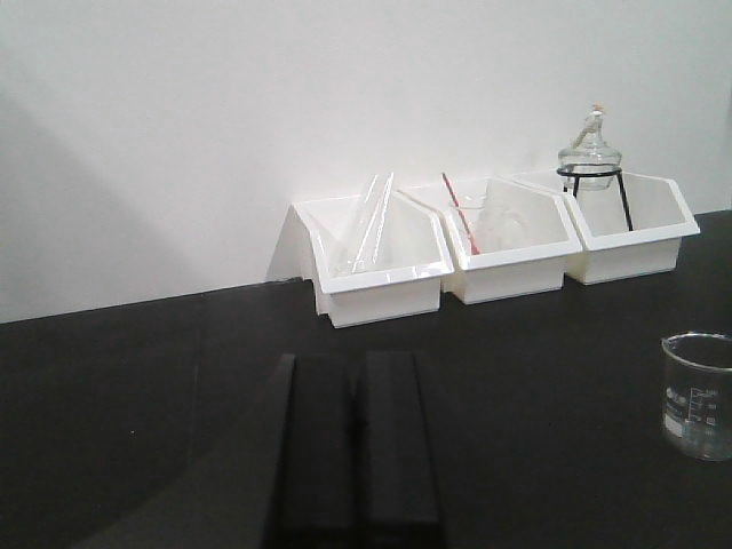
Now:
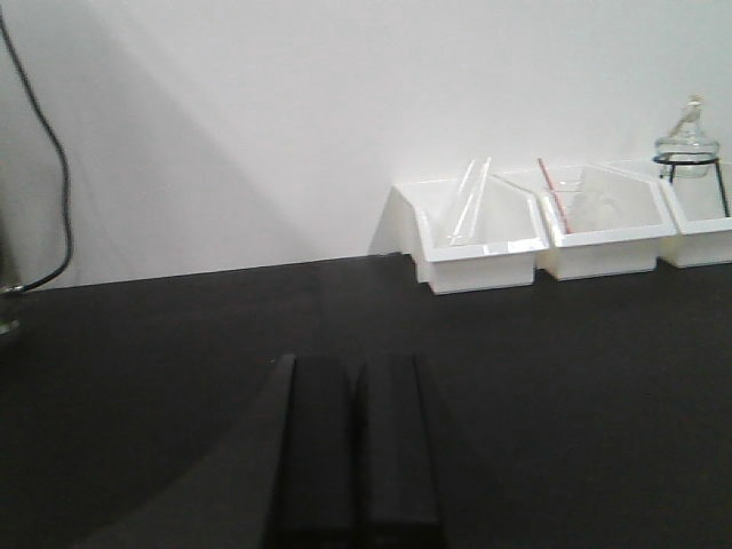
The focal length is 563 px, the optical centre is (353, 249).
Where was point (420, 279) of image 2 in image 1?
[319, 311]
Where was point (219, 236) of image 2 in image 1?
[89, 268]
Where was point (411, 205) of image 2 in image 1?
[306, 228]
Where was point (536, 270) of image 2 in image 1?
[443, 294]
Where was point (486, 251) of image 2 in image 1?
[389, 277]
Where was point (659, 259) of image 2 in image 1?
[566, 276]
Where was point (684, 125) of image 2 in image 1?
[587, 135]
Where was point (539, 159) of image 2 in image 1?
[443, 173]
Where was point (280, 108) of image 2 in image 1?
[156, 120]
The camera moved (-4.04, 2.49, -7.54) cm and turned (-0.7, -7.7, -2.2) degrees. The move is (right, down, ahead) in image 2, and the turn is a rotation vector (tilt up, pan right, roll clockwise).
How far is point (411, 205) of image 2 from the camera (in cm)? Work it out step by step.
In image 1: (306, 228)
Lens distortion: small
With the camera's turn undone = (306, 228) rotated by (0.7, 7.7, 2.2) degrees = (383, 221)
Parallax in x = 383 - 411 = -28 px
Pixels from centre = 383 - 353 = 30 px
Depth = (focal length × move right - pixels from centre × move ahead) / parallax = (563 × (-4.04) - 30 × (-7.54)) / (-28) = (-2274.52 - (-226.2)) / (-28) = -2048.32 / (-28) = 73.2 cm
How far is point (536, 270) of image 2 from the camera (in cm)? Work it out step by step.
In image 1: (443, 294)
Lens distortion: small
With the camera's turn undone = (443, 294) rotated by (0.7, 7.7, 2.2) degrees = (521, 293)
Parallax in y = 293 - 270 = 23 px
Pixels from centre = 293 - 249 = 44 px
Depth = (focal length × move down - pixels from centre × move ahead) / parallax = (563 × 2.49 - 44 × (-7.54)) / 23 = (1401.87 - (-331.76)) / 23 = 1733.63 / 23 = 75.4 cm
